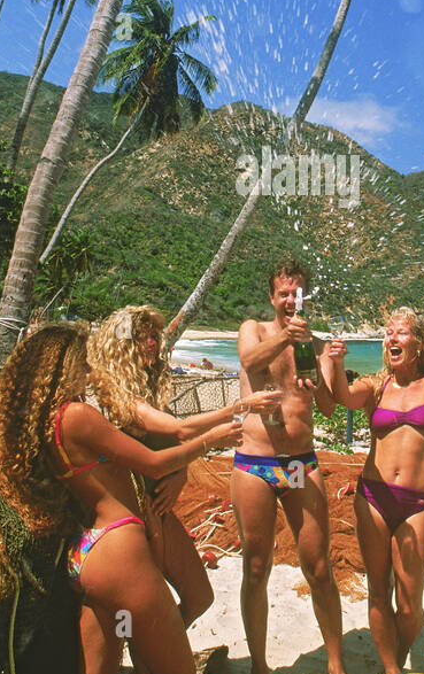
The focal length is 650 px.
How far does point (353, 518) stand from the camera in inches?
246

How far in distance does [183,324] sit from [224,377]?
2.29 metres

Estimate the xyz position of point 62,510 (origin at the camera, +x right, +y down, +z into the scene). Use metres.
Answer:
(-0.50, 0.57, 2.49)

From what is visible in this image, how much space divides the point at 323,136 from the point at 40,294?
19332 millimetres

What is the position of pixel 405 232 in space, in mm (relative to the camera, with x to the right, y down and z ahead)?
(8377, -4584, 27092)

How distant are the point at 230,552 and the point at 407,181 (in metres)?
37.0

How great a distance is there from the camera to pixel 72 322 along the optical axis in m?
2.62

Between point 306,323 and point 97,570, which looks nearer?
point 97,570

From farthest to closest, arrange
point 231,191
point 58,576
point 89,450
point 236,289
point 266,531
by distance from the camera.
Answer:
1. point 231,191
2. point 236,289
3. point 266,531
4. point 58,576
5. point 89,450

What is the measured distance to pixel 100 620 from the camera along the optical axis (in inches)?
97.7

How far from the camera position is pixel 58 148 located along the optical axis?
7980 mm

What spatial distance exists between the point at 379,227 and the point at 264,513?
12.3 meters

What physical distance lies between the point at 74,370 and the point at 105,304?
2991 cm

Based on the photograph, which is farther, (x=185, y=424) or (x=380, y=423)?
(x=380, y=423)

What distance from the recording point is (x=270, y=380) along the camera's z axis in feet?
11.2

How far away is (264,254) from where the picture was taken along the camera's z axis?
35.2m

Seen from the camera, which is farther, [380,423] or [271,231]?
[271,231]

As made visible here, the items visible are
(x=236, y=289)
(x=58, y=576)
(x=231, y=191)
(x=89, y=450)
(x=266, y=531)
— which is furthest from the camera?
(x=231, y=191)

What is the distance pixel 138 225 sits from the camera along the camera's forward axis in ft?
136

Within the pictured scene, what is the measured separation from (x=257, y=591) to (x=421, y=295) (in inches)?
130

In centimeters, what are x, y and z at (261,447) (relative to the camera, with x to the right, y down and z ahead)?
(26, 51, 329)

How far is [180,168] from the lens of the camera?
48321mm

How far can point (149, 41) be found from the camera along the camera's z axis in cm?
2513
